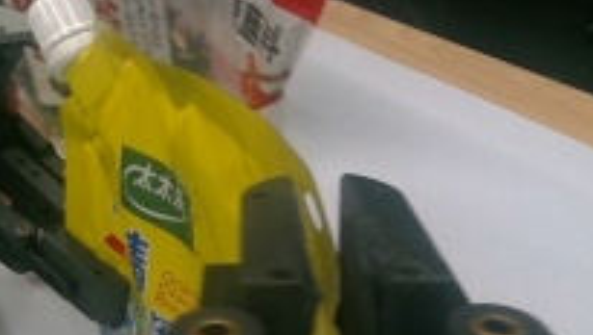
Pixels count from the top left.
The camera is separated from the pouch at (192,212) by 0.14 metres.
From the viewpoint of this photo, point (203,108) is 0.14 metres away.
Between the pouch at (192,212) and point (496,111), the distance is 0.42 metres.
